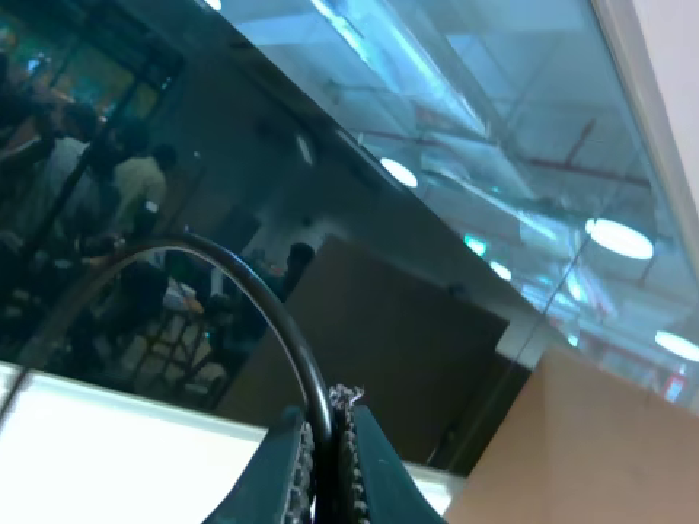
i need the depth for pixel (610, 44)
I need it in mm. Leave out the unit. 860
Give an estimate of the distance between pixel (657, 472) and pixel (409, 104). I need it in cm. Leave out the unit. 76.0
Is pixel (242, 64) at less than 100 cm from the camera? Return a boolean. true
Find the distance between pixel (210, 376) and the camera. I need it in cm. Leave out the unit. 65.6
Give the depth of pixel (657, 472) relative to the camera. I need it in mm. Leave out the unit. 823
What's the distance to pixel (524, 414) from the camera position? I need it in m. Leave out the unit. 0.997
